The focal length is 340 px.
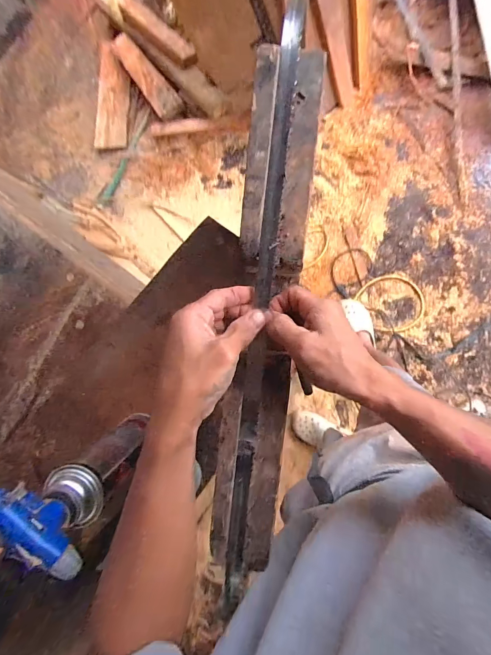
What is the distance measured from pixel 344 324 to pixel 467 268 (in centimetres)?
121.2

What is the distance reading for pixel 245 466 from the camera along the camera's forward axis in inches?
14.37

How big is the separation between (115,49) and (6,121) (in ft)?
2.248

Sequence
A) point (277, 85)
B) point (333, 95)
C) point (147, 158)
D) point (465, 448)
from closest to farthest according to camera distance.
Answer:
point (465, 448) → point (277, 85) → point (333, 95) → point (147, 158)

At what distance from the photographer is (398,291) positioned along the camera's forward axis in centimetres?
127.5

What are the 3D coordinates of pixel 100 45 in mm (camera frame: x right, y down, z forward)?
(-656, -1301, 1476)

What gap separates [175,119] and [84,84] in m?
0.478

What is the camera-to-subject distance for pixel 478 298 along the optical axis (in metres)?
1.217

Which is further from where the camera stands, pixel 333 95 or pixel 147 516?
pixel 333 95

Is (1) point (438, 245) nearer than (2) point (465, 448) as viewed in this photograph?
No

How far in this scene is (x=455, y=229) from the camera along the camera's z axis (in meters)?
1.216

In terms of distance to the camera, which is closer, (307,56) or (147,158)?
(307,56)

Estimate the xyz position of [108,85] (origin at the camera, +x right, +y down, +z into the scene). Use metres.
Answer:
(-0.595, -1.076, 1.432)

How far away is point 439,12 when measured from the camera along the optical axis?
115.5 centimetres

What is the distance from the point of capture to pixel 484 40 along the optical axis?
1068 mm

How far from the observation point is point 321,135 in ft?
4.250

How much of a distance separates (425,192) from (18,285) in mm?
1350

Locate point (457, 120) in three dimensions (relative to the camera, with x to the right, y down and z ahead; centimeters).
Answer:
(82.6, -80.8, 118.0)

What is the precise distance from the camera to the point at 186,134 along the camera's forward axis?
1352mm

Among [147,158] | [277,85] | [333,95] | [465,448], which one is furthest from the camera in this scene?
[147,158]

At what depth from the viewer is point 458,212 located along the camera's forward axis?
3.967ft

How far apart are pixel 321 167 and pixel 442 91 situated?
52.9cm

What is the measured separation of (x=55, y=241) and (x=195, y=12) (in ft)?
3.268
